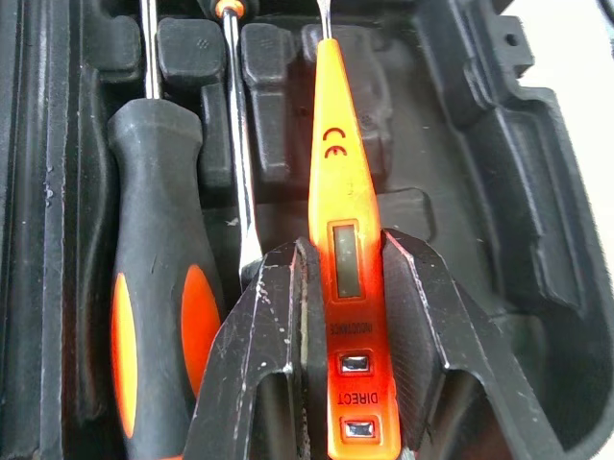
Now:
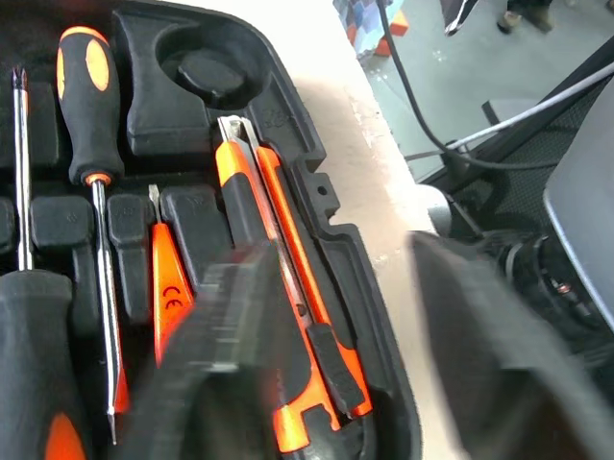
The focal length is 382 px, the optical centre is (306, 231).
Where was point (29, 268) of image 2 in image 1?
[157, 98]
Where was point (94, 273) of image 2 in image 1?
[226, 115]
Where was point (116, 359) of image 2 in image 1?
[251, 217]
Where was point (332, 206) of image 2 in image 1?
[524, 62]
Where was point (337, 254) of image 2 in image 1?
[522, 129]
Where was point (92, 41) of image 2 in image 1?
out of view
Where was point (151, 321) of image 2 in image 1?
[289, 180]
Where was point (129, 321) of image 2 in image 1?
[263, 177]
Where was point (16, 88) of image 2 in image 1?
out of view
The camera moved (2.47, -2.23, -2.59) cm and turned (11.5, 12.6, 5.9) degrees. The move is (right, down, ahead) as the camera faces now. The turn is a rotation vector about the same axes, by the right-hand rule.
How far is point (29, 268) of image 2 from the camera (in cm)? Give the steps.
Match in image 1: (157, 98)
Lens distortion: small
Without the rotation = (157, 98) rotated by (-11.5, -12.6, -5.9) degrees = (49, 190)
Parallax in y = 190 − 268 = -78 px
Pixels from centre = 190 − 231 = -41 px
Depth = (focal length × move down − pixels from centre × move ahead) / parallax = (382 × (-2.23) − (-41) × (-2.59)) / (-78) = (-851.86 − 106.19) / (-78) = -958.05 / (-78) = 12.3 cm
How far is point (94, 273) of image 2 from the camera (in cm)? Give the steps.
Match in image 1: (226, 115)
Lens distortion: small
Without the rotation = (226, 115) rotated by (-11.5, -12.6, -5.9) degrees = (129, 203)
Parallax in y = 203 − 273 = -70 px
Pixels from centre = 203 − 231 = -28 px
Depth = (focal length × move down − pixels from centre × move ahead) / parallax = (382 × (-2.23) − (-28) × (-2.59)) / (-70) = (-851.86 − 72.52) / (-70) = -924.38 / (-70) = 13.2 cm
